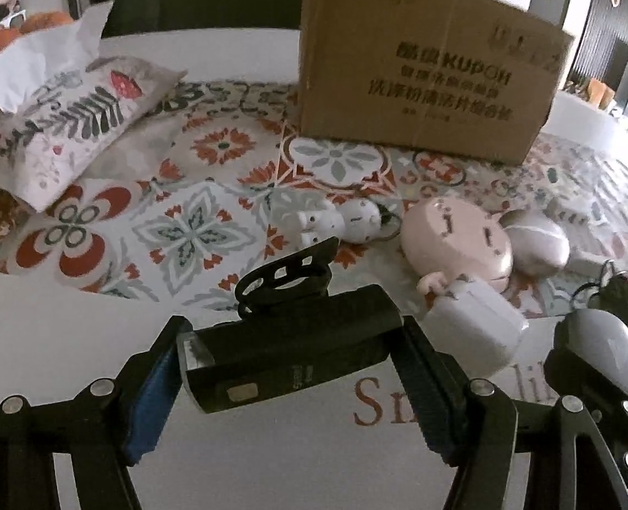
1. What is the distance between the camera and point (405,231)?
Looking through the camera, point (405,231) is about 178 millimeters away.
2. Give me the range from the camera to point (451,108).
The depth at point (451,108) is 237 millimeters.
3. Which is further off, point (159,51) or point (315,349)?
When point (159,51) and point (315,349) are compared by camera distance, the farther is point (159,51).
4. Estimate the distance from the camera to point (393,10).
Relative to the camera, point (393,10) sits at a depth of 177 millimeters.
